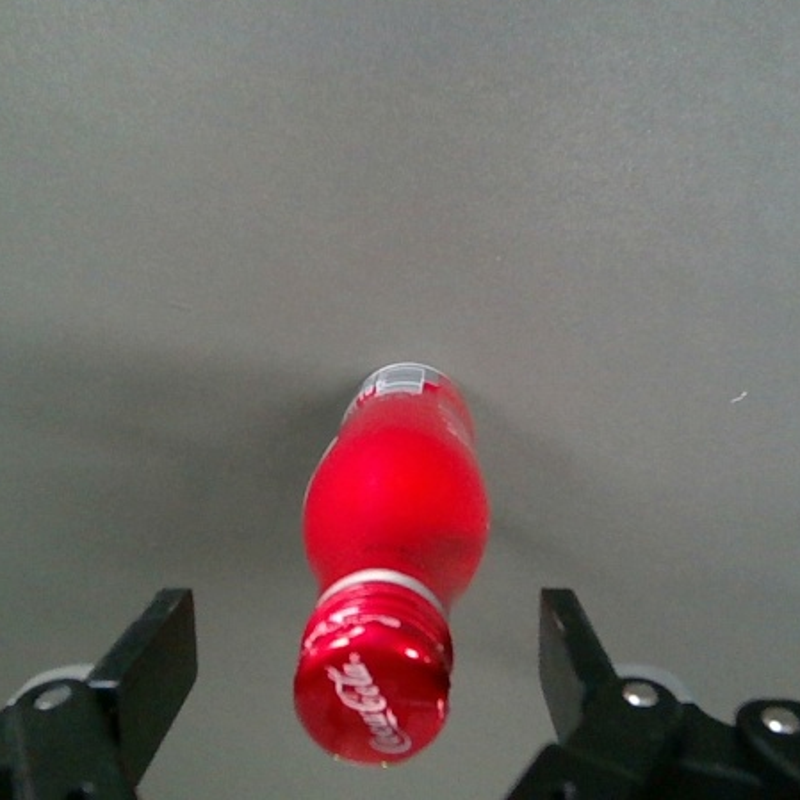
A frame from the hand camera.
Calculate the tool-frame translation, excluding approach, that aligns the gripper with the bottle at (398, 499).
0.009 meters to the right and 0.021 meters up
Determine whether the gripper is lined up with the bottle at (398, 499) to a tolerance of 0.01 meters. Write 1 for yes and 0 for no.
0
